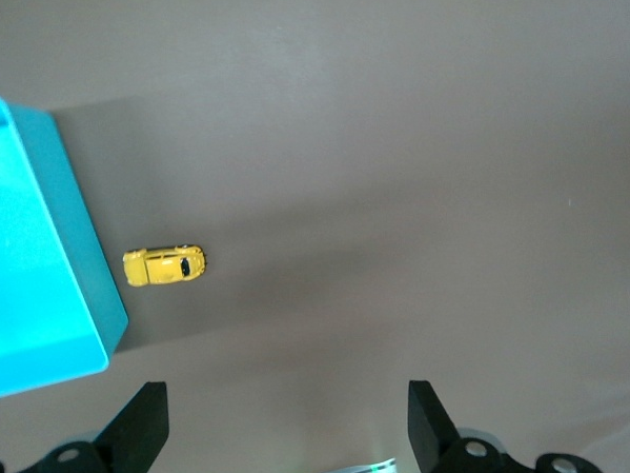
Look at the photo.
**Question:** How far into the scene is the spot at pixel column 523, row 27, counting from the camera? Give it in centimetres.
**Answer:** ~50.3 cm

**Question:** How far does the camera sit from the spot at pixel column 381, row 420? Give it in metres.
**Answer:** ~0.662 m

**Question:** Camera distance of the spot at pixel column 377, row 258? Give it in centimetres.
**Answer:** ~57.8 cm

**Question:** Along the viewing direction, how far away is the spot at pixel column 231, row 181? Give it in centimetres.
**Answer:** ~52.9 cm

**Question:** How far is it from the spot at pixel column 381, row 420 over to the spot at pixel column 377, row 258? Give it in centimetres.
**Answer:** ~28.2 cm

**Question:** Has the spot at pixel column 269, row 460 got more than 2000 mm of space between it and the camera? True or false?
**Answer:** False

